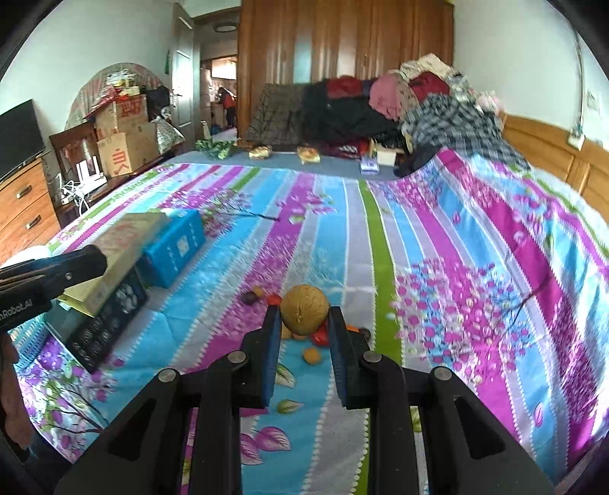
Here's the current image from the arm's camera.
Of the pair the box at <174, 246> and the striped cloth at <432, 258>, the one farther out is the striped cloth.
The real width of the brownish-yellow fruit at <305, 306> is roughly 0.024 m.
The distance from the camera to the brownish-yellow fruit at <305, 306> is 0.111 m.
